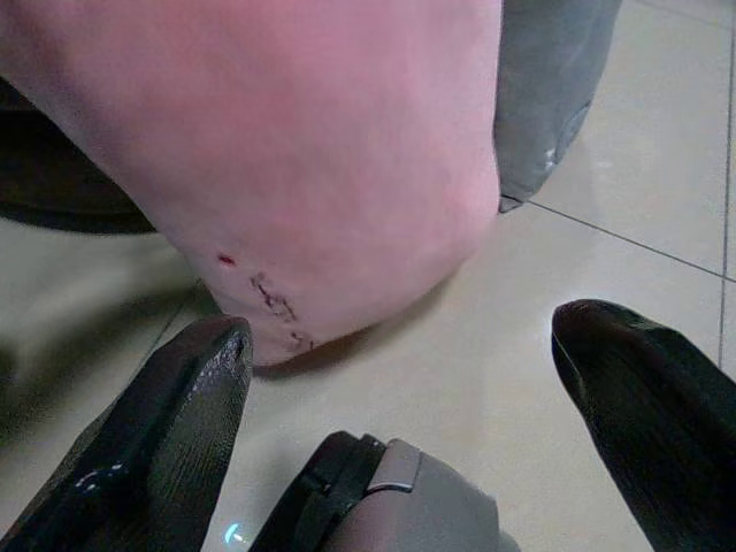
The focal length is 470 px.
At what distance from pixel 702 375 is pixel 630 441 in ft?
0.058

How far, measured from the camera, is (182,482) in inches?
2.72

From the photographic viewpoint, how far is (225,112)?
0.192 metres

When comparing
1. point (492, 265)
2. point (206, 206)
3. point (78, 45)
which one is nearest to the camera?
point (78, 45)

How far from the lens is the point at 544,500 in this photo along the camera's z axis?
1.376 ft

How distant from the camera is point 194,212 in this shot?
23.2 centimetres

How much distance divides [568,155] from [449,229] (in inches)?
16.14

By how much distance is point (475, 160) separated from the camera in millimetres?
293

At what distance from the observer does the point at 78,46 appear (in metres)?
0.168

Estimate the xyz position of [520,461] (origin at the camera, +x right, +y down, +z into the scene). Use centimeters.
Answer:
(14.6, 18.1, 43.5)

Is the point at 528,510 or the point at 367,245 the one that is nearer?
the point at 367,245

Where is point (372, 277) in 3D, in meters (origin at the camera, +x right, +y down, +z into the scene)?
(0.005, 0.006, 0.295)

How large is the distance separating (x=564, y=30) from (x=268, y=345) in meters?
0.383

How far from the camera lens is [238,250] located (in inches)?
10.02

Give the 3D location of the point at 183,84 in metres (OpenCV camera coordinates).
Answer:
(-0.070, -0.071, 0.182)

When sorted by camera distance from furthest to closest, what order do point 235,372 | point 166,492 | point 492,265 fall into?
point 492,265, point 235,372, point 166,492

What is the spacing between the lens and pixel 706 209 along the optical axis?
1.992 ft

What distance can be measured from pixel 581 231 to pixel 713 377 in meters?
0.553

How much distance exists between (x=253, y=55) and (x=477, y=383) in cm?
38.4

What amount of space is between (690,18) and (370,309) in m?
0.888

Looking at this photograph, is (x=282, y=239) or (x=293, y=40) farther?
(x=282, y=239)

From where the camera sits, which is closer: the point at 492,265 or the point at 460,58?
the point at 460,58

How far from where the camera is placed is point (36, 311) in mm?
488
